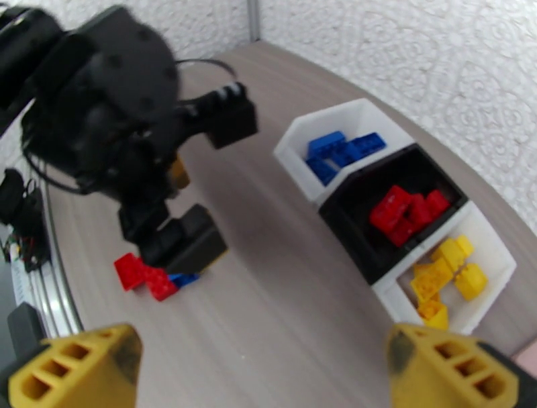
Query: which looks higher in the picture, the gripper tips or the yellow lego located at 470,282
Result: The yellow lego located at 470,282
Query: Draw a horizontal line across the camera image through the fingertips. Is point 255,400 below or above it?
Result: Below
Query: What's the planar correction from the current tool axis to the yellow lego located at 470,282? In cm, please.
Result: 27.3 cm right, 13.5 cm down
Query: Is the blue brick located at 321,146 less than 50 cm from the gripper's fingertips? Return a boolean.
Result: True
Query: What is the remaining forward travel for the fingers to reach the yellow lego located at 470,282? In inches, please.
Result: 5.8 in
